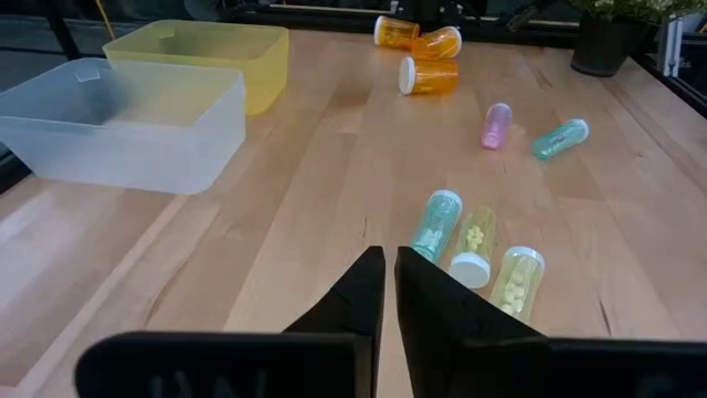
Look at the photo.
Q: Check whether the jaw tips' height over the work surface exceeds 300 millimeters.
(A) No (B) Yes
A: A
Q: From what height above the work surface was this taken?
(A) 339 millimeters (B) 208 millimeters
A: B
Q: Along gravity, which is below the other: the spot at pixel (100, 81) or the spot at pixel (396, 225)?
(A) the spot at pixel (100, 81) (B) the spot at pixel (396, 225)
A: B
